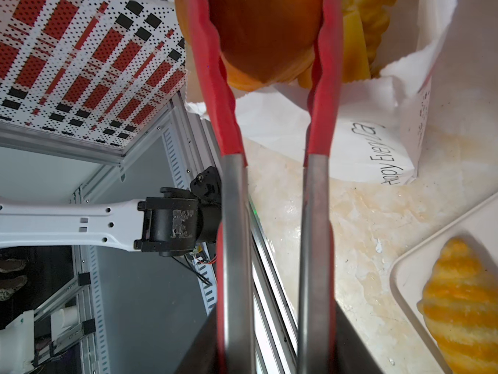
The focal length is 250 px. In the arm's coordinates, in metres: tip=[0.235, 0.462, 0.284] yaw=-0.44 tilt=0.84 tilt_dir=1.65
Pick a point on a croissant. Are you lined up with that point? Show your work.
Croissant: at (472, 320)
Going straight down, the gripper lands at: (374, 263)
Error right in the picture ~ 0.089 m
Error up in the picture ~ -0.039 m
Picture right, in the arm's axes = (cos(yaw), sin(yaw)) = (cos(-0.44), sin(-0.44)) = (0.905, -0.426)
Picture up, in the arm's axes = (-sin(yaw), cos(yaw)) = (0.426, 0.905)
Move = error right * picture right + error up * picture up = 0.089 * (0.905, -0.426) + (-0.039) * (0.426, 0.905) = (0.064, -0.073) m
Target = tip + move = (0.235, 0.462) + (0.064, -0.073) = (0.299, 0.389) m
Distance to move = sqrt(0.064**2 + (-0.073)**2) = 0.097 m
Lined up (within 0.02 m)? 0.097 >= 0.02, so no
